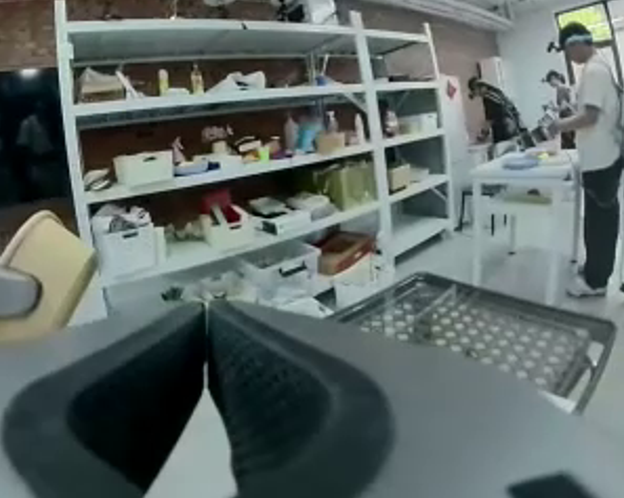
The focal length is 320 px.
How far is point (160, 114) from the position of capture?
1.748 metres

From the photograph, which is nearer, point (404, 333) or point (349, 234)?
point (404, 333)

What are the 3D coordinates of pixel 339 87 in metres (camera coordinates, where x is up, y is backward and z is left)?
(1.046, -1.980, -0.232)

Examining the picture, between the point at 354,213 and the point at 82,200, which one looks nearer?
the point at 82,200

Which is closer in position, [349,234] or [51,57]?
[51,57]

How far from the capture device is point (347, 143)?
223.3 centimetres

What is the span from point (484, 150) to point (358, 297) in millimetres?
2754

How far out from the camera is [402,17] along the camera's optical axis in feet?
10.801

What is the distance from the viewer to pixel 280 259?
2131 mm

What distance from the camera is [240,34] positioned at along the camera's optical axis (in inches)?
61.78

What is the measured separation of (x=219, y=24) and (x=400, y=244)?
7.085ft

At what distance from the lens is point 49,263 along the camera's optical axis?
6.04 inches

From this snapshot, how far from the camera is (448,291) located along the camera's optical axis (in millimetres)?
1040

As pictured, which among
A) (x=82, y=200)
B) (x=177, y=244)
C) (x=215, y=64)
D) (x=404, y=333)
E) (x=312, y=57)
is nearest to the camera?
(x=404, y=333)

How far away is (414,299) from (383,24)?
10.994 feet

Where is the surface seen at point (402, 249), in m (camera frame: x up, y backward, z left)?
(-0.014, -2.708, -0.722)

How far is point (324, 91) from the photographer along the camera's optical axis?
1.913 m

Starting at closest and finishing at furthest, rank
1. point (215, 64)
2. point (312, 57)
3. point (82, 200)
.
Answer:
point (82, 200) → point (215, 64) → point (312, 57)

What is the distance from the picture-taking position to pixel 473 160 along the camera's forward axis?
354.5 centimetres

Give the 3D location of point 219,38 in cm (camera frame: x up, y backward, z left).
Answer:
(126.9, -158.6, 50.6)

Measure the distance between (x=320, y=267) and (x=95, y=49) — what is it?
207.1cm

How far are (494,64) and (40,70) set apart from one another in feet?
19.195

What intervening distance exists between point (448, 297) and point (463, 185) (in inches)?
106.79
